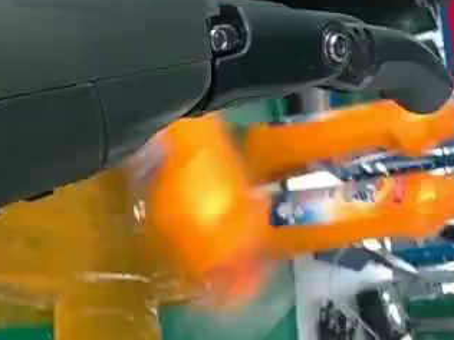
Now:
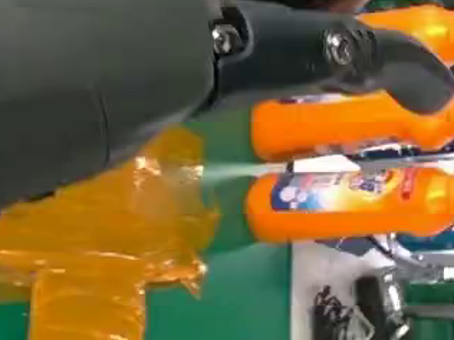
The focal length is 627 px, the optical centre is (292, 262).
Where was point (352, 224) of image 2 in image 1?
[349, 233]
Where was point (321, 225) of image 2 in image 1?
[319, 237]
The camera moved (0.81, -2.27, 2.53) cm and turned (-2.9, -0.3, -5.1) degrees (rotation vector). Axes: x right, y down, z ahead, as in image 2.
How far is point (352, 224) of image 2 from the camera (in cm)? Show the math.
In image 1: (349, 233)
Lens distortion: small
Without the rotation = (349, 233) rotated by (2.9, 0.3, 5.1) degrees = (356, 206)
Parallax in y = 206 − 224 = -18 px
Pixels from centre = 206 − 262 = -56 px
Depth = (focal length × move down − pixels from centre × move ahead) / parallax = (627 × (-2.27) − (-56) × 2.53) / (-18) = (-1423.29 − (-141.68)) / (-18) = -1281.61 / (-18) = 71.2 cm
